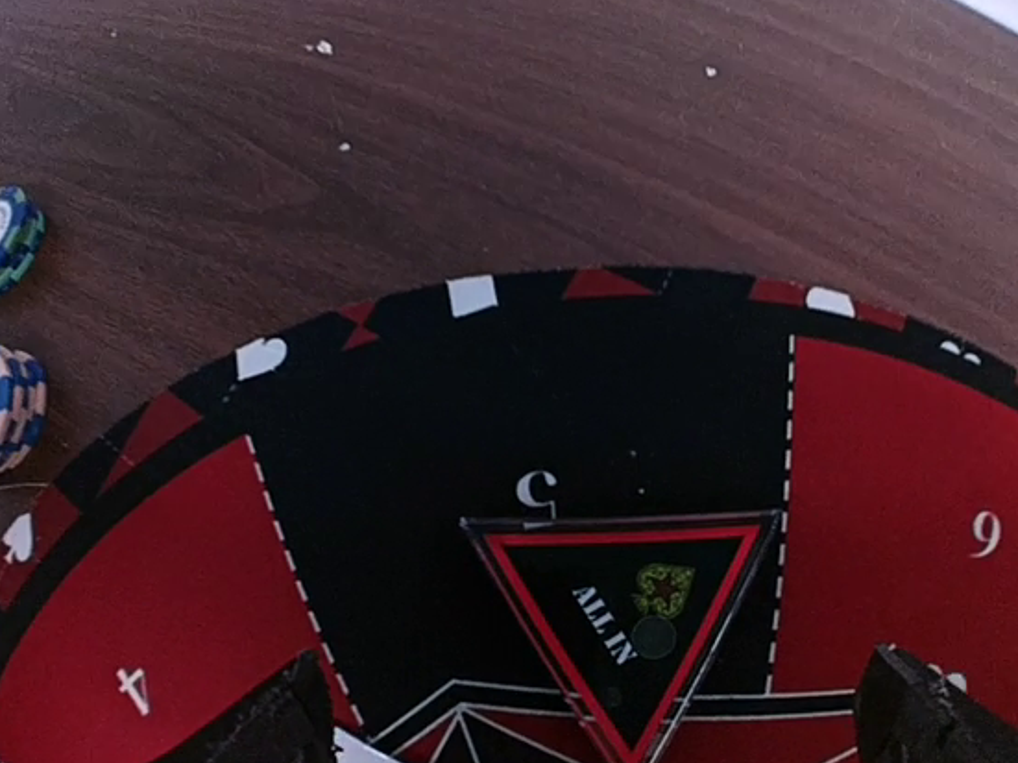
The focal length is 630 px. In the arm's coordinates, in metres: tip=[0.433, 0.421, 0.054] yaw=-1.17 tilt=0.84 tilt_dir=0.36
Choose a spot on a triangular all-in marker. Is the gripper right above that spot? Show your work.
Triangular all-in marker: pixel (625, 601)
Spot straight below the gripper: (594, 684)
Gap right in the picture ≈ 0.006 m
Gap up in the picture ≈ 0.018 m
Picture right, in the arm's axes = (cos(yaw), sin(yaw)) = (cos(-1.17), sin(-1.17)) = (0.390, -0.921)
Picture up, in the arm's axes = (-sin(yaw), cos(yaw)) = (0.921, 0.390)
Move = gap right * picture right + gap up * picture up = 0.006 * (0.390, -0.921) + 0.018 * (0.921, 0.390) = (0.019, 0.001) m
New position = tip + move = (0.433, 0.421) + (0.019, 0.001) = (0.452, 0.422) m
Length of the move = sqrt(0.019^2 + 0.001^2) = 0.019 m
Lined up (within 0.02 m)? 0.019 < 0.02, so yes
